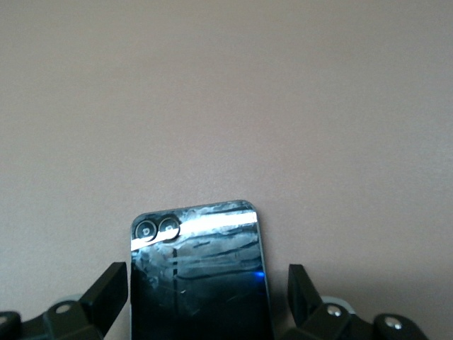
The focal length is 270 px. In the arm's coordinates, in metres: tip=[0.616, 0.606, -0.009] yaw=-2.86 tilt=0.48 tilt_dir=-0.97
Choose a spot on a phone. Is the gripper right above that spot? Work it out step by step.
Phone: at (199, 283)
Where the gripper would land: (210, 270)
Gap right in the image ≈ -0.002 m
Gap up in the image ≈ -0.006 m
Image right, in the arm's axes = (cos(yaw), sin(yaw)) = (cos(-2.86), sin(-2.86)) = (-0.961, -0.278)
Image up, in the arm's axes = (-sin(yaw), cos(yaw)) = (0.278, -0.961)
Move = gap right × image right + gap up × image up = -0.002 × (-0.961, -0.278) + (-0.006) × (0.278, -0.961) = (0.000, 0.006) m
Target = tip + move = (0.616, 0.606) + (0.000, 0.006) = (0.616, 0.612) m
Distance to move = √(0.000² + 0.006²) = 0.006 m
Lined up (within 0.02 m)? 0.006 < 0.02, so yes
